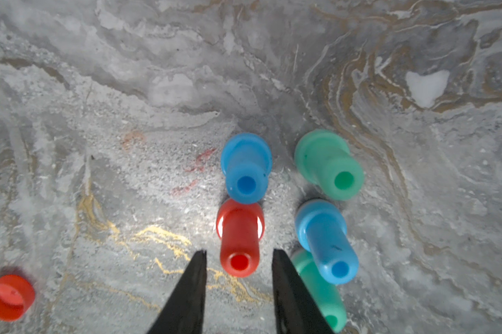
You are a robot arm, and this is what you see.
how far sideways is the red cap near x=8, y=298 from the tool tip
That's 14.6 cm left.

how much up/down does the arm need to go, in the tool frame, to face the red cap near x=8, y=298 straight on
Target offset 6.2 cm down.

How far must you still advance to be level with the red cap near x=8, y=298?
Looks like 2.2 cm.

